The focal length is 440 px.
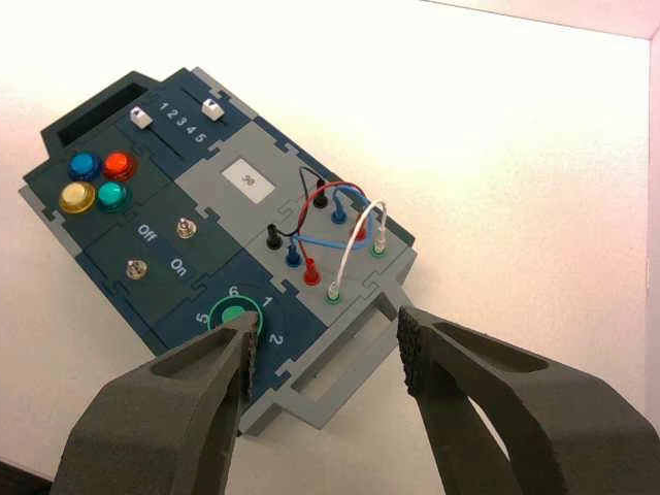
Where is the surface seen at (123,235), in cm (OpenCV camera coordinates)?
(-18.2, -1.0, 37.5)

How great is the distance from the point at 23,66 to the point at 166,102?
0.306 metres

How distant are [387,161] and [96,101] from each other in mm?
322

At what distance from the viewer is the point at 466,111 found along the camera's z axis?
0.548 metres

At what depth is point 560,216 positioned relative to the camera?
1.604 feet

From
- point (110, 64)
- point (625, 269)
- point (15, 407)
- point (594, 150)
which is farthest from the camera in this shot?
point (110, 64)

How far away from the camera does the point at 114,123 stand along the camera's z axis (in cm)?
42.6

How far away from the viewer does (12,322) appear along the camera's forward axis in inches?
16.83

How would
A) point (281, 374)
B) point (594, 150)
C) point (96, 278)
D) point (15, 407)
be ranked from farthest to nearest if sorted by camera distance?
1. point (594, 150)
2. point (15, 407)
3. point (96, 278)
4. point (281, 374)

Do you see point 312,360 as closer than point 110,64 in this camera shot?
Yes

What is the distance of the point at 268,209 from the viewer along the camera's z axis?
0.390m

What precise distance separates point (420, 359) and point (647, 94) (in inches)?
24.10

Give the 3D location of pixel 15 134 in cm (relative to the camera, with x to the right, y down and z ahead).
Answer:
(-39.6, -14.3, 52.5)

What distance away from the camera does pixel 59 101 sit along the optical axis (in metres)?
0.548

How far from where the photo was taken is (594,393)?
0.081m

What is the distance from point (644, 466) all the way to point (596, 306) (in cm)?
42.9

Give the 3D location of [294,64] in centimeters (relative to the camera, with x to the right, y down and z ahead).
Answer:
(-4.8, -24.3, 57.7)

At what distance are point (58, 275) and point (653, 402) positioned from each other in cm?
58.6

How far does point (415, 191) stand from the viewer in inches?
19.68

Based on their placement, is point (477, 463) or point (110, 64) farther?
point (110, 64)

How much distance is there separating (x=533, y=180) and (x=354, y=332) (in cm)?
28.1

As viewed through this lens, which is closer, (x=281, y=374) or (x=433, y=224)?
(x=281, y=374)

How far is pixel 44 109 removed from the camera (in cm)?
54.2
